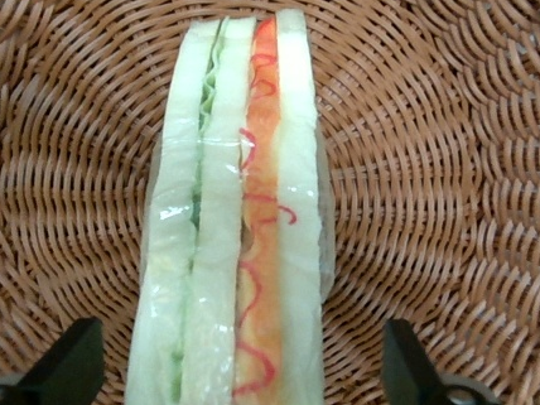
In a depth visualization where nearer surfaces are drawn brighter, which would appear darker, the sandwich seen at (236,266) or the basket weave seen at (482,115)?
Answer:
The basket weave
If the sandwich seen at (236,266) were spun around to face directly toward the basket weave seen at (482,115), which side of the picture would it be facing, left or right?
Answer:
Right
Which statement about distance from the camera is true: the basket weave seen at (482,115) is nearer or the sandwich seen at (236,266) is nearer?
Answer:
The sandwich is nearer
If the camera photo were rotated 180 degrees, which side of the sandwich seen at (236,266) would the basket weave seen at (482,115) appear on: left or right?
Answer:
Left
